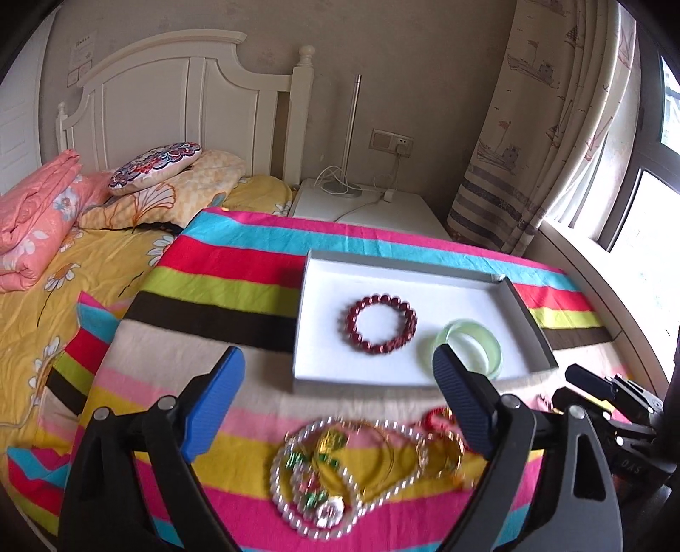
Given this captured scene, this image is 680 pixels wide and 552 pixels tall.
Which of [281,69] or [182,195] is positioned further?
[281,69]

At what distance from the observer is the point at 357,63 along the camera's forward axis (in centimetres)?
73.5

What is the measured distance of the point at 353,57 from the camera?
720 millimetres

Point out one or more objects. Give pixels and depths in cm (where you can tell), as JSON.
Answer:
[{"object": "white tray", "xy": [527, 319], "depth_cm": 27.8}, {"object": "red bead bracelet", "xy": [381, 324]}]

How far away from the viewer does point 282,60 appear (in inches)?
28.24

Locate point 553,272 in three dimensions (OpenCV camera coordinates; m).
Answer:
(0.503, -0.017, 0.459)

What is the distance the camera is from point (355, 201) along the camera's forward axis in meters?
0.892

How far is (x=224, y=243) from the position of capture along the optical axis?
0.343m

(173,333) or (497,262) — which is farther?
(497,262)

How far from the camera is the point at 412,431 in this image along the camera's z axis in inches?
7.14

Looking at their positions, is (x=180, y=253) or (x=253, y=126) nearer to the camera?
(x=180, y=253)

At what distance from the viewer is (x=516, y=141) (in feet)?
2.016

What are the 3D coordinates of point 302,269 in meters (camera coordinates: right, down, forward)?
(-0.045, -0.013, 0.326)

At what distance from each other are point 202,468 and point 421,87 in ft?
3.884

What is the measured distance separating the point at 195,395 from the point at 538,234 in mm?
834

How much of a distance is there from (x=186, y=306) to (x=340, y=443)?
8.09 inches

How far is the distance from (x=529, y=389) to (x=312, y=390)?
243 millimetres

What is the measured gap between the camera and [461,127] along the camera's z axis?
0.879 meters
